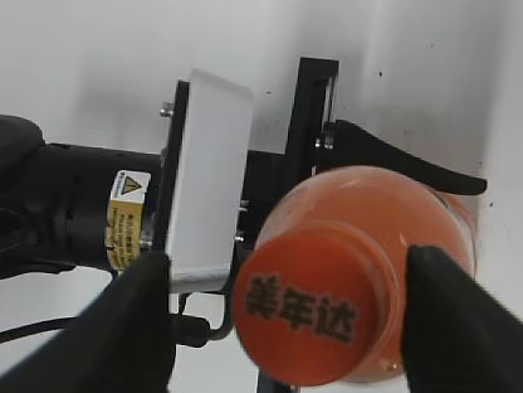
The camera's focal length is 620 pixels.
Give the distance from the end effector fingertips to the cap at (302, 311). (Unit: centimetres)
0.8 centimetres
